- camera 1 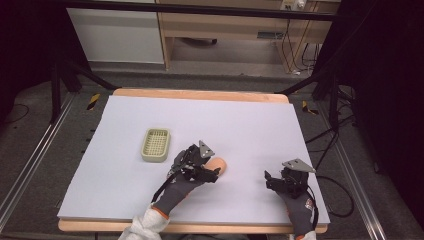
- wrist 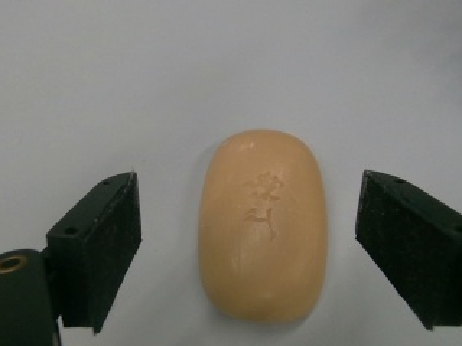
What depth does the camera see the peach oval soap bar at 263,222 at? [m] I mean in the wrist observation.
0.133 m
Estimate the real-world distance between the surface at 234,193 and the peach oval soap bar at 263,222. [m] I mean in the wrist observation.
0.018 m
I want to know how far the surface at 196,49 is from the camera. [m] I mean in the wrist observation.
0.215 m
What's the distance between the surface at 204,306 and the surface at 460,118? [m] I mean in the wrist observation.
0.178 m
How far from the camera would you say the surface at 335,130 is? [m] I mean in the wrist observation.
0.184 m
